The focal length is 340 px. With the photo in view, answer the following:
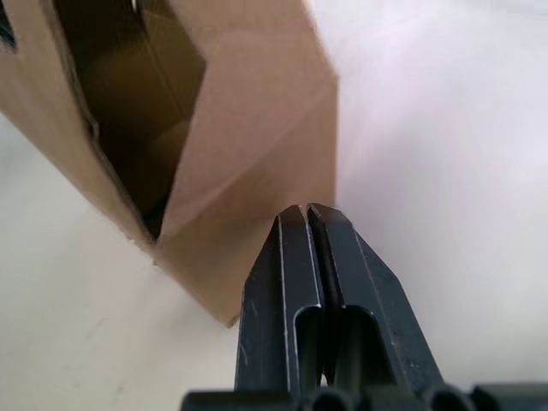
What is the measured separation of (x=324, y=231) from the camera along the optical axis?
73 millimetres

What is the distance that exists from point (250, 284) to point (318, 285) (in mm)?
13

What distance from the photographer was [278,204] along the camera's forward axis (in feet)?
0.302

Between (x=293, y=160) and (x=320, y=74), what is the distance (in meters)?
0.023

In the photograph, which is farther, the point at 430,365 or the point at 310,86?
the point at 310,86

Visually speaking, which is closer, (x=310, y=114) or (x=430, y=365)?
(x=430, y=365)

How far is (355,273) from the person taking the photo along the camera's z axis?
0.065 m

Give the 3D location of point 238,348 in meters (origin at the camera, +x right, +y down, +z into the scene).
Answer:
(-0.006, 0.024, 0.056)

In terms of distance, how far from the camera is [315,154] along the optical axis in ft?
0.303

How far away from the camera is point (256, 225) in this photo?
90 millimetres

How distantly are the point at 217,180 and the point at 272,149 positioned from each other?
0.015 metres

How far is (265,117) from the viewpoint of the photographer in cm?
7.1

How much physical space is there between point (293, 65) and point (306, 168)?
0.092 ft

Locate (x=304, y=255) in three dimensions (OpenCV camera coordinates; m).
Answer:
(0.006, 0.010, 0.068)

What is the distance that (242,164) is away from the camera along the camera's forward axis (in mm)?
74

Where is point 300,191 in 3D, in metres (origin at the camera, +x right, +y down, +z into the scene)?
(0.007, -0.004, 0.096)

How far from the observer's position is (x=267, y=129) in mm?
73

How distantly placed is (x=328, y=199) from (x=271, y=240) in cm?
4.6

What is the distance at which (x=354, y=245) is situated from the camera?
0.231ft
